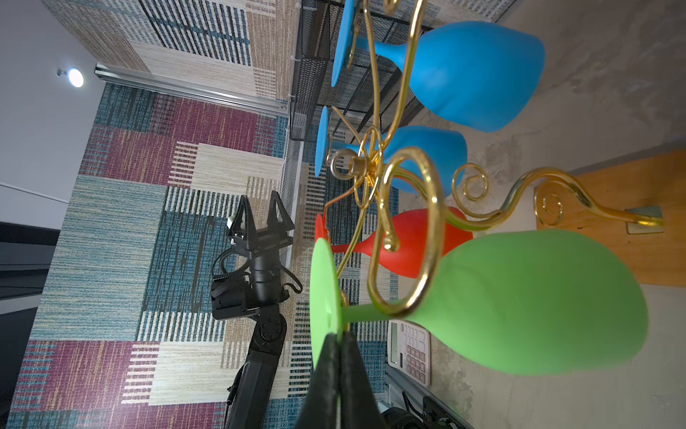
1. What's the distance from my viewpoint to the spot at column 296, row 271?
approximately 76.8 cm
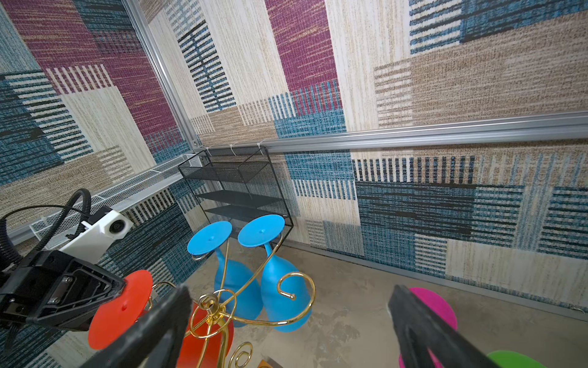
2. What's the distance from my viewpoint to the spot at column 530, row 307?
approximately 44.7 cm
